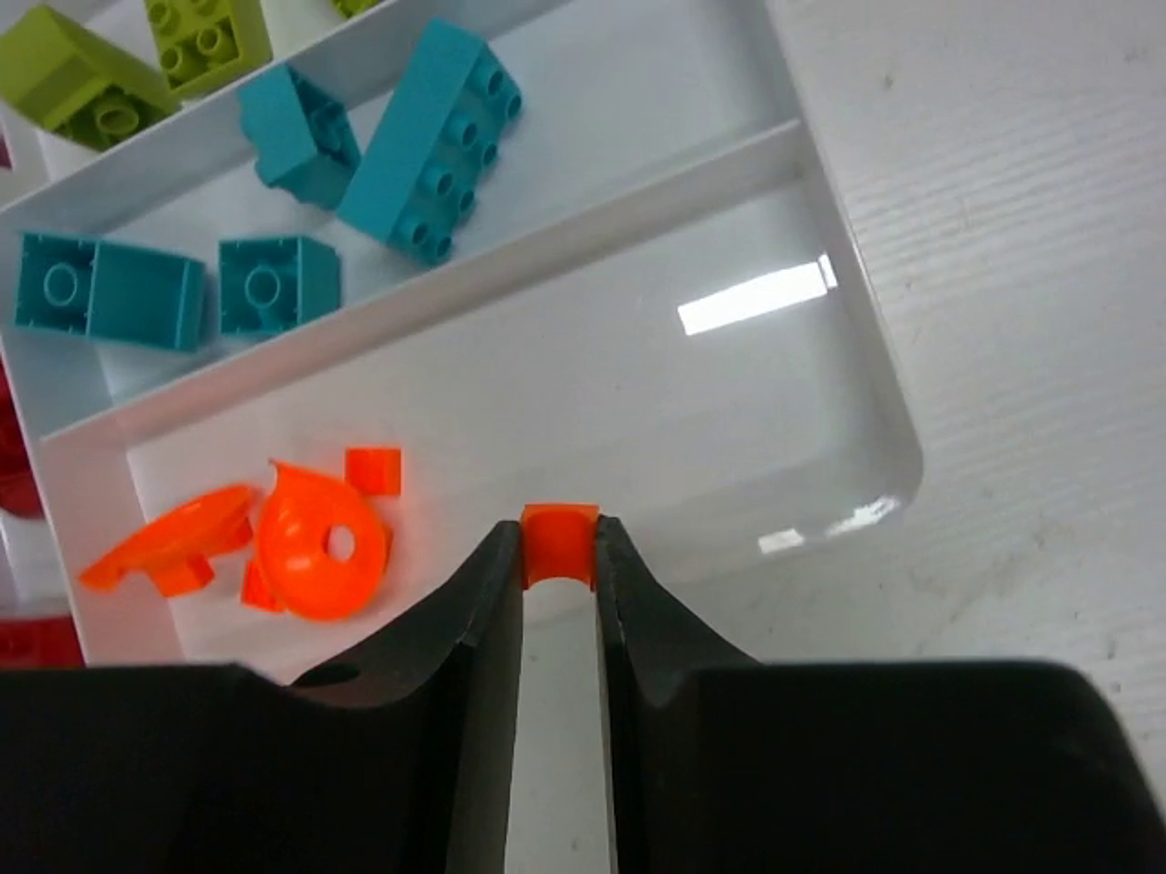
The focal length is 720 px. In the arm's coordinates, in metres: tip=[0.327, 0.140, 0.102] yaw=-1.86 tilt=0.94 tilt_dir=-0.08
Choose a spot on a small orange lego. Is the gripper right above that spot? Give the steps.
Small orange lego: pixel (560, 541)
Where the gripper would land: (561, 535)
Error right in the image ~ 0.000 m
Error up in the image ~ -0.001 m
Image right, in the arm's axes = (cos(yaw), sin(yaw)) = (cos(-1.86), sin(-1.86)) = (-0.285, -0.958)
Image up, in the arm's axes = (-sin(yaw), cos(yaw)) = (0.958, -0.285)
Move = error right * image right + error up * image up = 0.000 * (-0.285, -0.958) + (-0.001) * (0.958, -0.285) = (-0.001, 0.000) m
New position = tip + move = (0.327, 0.140) + (-0.001, 0.000) = (0.326, 0.140) m
Length of the move = sqrt((-0.001)**2 + 0.000**2) = 0.001 m
Lined up (within 0.02 m)? 0.001 < 0.02, so yes
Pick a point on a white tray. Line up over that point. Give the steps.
White tray: pixel (860, 346)
Where the gripper would land: (561, 535)
Error right in the image ~ 0.065 m
Error up in the image ~ 0.048 m
Image right, in the arm's axes = (cos(yaw), sin(yaw)) = (cos(-1.86), sin(-1.86)) = (-0.285, -0.958)
Image up, in the arm's axes = (-sin(yaw), cos(yaw)) = (0.958, -0.285)
Move = error right * image right + error up * image up = 0.065 * (-0.285, -0.958) + 0.048 * (0.958, -0.285) = (0.027, -0.076) m
New position = tip + move = (0.327, 0.140) + (0.027, -0.076) = (0.354, 0.064) m
Length of the move = sqrt(0.027**2 + (-0.076)**2) = 0.081 m
Lined up before the move (within 0.02 m)? 0.081 >= 0.02, so no
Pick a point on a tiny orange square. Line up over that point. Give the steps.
Tiny orange square: pixel (374, 468)
Where the gripper would land: (561, 535)
Error right in the image ~ -0.088 m
Error up in the image ~ 0.014 m
Image right, in the arm's axes = (cos(yaw), sin(yaw)) = (cos(-1.86), sin(-1.86)) = (-0.285, -0.958)
Image up, in the arm's axes = (-sin(yaw), cos(yaw)) = (0.958, -0.285)
Move = error right * image right + error up * image up = -0.088 * (-0.285, -0.958) + 0.014 * (0.958, -0.285) = (0.038, 0.080) m
New position = tip + move = (0.327, 0.140) + (0.038, 0.080) = (0.365, 0.220) m
Length of the move = sqrt(0.038**2 + 0.080**2) = 0.089 m
Lined up before the move (within 0.02 m)? 0.089 >= 0.02, so no
